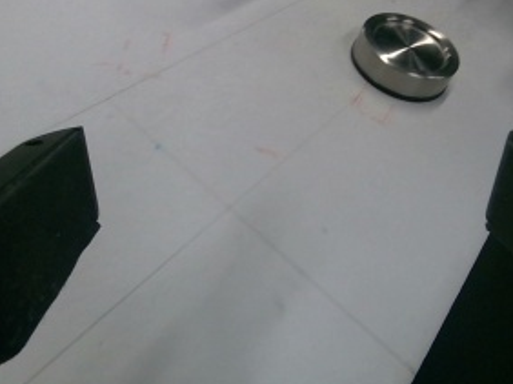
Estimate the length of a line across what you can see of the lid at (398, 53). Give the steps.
True span ≈ 6.6 cm
Opposite edges: (361, 32), (448, 81)
Span in the image = √((448 − 361)² + (81 − 32)²) = 100 px
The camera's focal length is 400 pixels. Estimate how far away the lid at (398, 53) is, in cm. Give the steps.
Distance = focal length × true span ÷ span in the image = 400 × 6.6 ÷ 100 = 26.4 cm
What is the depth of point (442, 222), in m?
0.210
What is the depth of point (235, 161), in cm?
20.4
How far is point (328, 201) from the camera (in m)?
0.202
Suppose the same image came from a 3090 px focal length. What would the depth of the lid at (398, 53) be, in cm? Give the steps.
Distance = focal length × true span ÷ span in the image = 3090 × 6.6 ÷ 100 = 203.9 cm
